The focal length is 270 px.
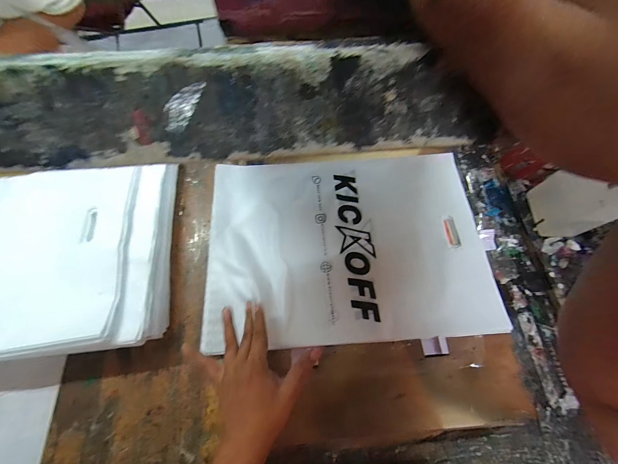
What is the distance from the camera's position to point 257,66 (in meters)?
0.085

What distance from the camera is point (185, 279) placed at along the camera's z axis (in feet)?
1.570

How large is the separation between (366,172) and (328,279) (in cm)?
24.4

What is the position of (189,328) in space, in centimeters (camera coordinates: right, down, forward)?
(-20.1, 16.2, 44.7)

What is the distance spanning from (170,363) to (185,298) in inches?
4.04

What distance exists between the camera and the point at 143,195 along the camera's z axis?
0.475 metres

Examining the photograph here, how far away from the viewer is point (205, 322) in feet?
1.458

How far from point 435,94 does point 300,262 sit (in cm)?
41.0

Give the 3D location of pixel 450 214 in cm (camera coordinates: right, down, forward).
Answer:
(27.5, -3.4, 51.9)

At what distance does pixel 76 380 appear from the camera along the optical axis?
0.415 meters

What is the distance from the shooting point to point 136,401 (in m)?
0.404

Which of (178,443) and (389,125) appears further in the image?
(178,443)

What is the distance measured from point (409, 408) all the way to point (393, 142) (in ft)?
1.443

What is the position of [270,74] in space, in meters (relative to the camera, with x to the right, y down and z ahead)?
(-0.012, -0.051, 0.086)

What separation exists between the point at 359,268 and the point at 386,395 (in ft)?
0.653

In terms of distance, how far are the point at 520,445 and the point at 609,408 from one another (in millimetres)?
290

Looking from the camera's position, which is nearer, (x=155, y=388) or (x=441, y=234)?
(x=155, y=388)

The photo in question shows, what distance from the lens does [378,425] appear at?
0.391m

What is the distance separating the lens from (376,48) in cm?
8.5

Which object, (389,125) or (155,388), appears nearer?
(389,125)

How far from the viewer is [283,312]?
437mm
